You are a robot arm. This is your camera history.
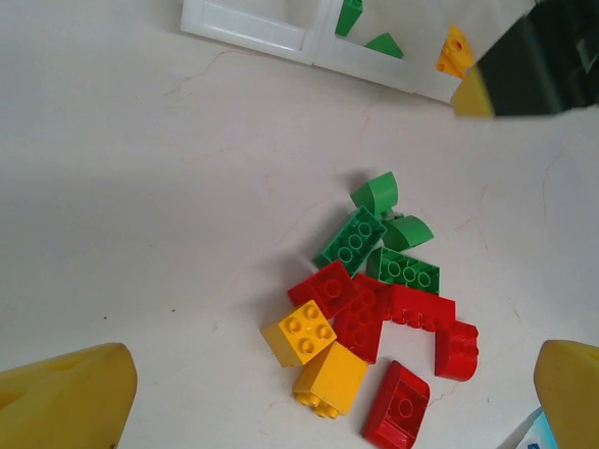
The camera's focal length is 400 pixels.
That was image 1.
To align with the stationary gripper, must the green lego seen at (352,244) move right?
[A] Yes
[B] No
B
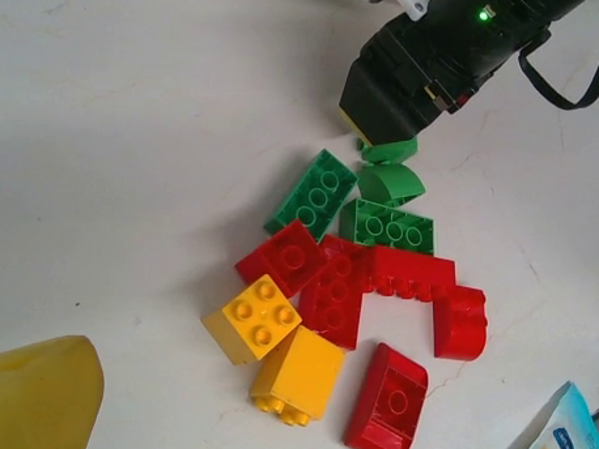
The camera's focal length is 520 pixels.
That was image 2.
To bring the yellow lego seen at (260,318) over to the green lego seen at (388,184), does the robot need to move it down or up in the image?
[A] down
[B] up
B
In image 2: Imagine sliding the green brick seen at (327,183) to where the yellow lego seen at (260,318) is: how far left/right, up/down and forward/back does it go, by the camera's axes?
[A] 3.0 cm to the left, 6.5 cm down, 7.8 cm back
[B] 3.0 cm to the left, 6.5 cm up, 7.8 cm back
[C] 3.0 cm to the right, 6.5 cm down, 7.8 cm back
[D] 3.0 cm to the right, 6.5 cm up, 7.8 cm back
A
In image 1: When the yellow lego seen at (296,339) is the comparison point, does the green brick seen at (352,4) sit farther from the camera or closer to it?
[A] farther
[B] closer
A
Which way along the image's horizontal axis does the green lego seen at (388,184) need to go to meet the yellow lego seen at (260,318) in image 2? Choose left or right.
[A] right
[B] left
B
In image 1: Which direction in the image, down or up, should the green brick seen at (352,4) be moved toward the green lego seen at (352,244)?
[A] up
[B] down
B
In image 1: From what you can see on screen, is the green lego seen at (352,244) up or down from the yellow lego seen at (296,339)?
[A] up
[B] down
A
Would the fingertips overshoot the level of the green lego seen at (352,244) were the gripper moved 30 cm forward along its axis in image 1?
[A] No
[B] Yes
B
